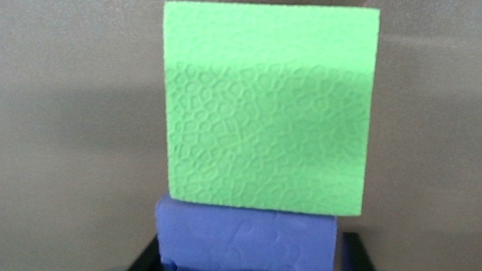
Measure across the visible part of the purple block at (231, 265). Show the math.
Physical size ≈ 5.6 cm
Endpoints: (164, 265), (334, 265)
Size in pixels = 334 − 164 = 170 px
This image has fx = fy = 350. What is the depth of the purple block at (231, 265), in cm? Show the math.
Distance = focal length × physical size ÷ size in pixels = 350 × 5.6 ÷ 170 = 11.5 cm
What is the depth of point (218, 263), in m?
0.113
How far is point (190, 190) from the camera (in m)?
0.108
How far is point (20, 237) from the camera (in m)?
0.192
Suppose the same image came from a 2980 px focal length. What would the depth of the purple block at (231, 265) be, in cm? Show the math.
Distance = focal length × physical size ÷ size in pixels = 2980 × 5.6 ÷ 170 = 98.2 cm
